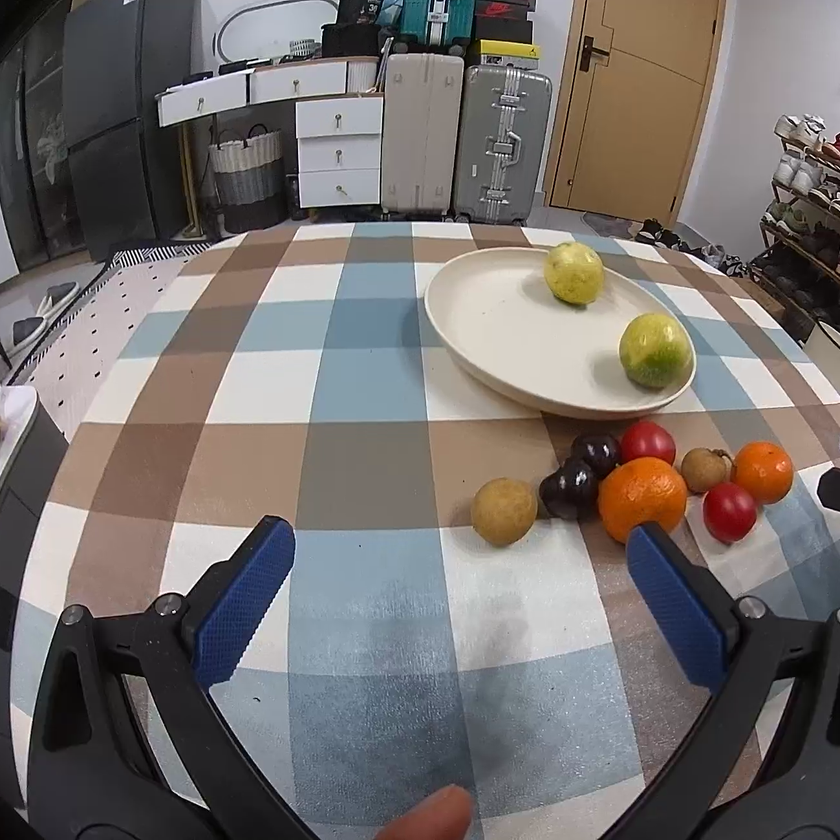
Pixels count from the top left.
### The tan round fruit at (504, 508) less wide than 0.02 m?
No.

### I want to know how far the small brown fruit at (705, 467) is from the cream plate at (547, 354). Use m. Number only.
0.166

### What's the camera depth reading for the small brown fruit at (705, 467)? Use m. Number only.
0.235

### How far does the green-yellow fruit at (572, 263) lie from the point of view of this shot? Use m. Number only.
0.371

